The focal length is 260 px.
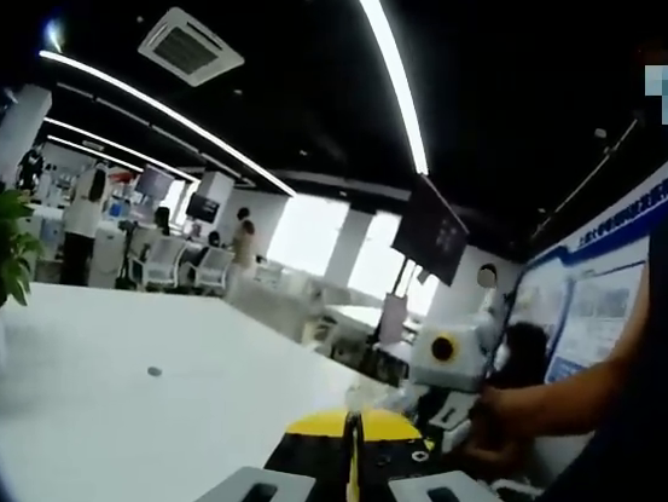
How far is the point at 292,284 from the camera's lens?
431.7cm

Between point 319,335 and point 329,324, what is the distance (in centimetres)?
15.3

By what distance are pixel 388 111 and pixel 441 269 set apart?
6.938 ft

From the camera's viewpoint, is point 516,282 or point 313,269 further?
point 313,269

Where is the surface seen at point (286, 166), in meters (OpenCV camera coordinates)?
(-0.949, -1.704, 4.879)

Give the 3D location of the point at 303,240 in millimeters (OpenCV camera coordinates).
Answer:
(-657, -241, 5566)

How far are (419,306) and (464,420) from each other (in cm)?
446.3

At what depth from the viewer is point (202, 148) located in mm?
4697

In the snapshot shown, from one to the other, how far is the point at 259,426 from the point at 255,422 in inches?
0.49

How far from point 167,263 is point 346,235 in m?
3.61

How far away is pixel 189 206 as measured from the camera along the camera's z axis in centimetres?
315.3

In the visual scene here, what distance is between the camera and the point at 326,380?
769 millimetres

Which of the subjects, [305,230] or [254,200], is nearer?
[305,230]

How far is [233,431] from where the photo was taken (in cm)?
37.2

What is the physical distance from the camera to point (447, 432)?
170mm

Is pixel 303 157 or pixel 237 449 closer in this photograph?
pixel 237 449

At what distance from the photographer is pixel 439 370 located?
203mm

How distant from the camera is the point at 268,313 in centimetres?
127.4

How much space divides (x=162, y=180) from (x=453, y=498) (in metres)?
3.65

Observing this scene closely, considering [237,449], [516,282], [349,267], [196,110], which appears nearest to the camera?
[237,449]

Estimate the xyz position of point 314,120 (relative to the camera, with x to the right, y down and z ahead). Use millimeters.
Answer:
(-284, -1759, 3112)

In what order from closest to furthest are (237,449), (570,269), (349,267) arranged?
(237,449)
(570,269)
(349,267)

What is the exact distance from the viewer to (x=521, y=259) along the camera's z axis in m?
3.86
